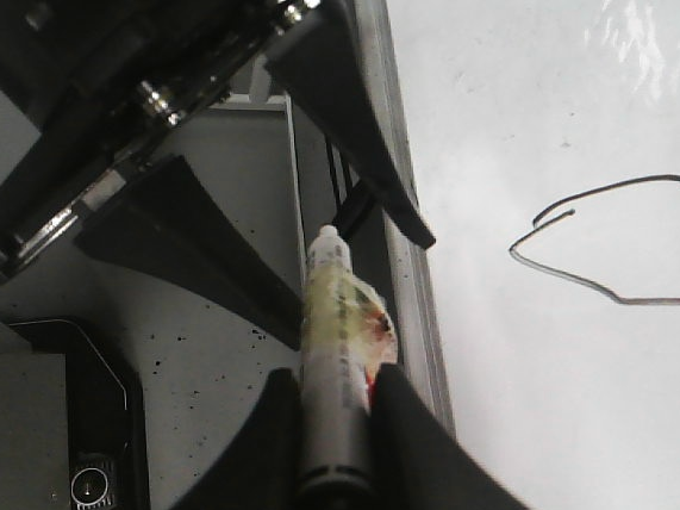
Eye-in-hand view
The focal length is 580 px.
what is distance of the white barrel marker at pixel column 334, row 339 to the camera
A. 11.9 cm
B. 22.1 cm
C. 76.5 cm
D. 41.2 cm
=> A.
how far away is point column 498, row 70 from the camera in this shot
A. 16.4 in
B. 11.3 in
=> B.
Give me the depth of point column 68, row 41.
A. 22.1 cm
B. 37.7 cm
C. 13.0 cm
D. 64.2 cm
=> C.
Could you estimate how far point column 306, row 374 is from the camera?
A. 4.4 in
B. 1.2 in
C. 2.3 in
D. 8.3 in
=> A.
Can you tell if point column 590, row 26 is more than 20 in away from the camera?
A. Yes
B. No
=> B.
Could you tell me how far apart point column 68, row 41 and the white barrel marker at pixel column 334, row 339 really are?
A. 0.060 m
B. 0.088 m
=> B.
